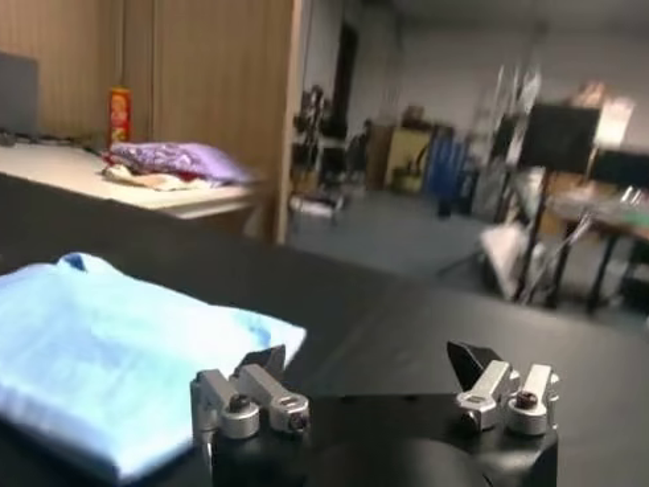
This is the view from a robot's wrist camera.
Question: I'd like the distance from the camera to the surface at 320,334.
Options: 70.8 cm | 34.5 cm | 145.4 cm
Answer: 34.5 cm

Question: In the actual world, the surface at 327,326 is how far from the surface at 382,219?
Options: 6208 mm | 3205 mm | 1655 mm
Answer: 3205 mm

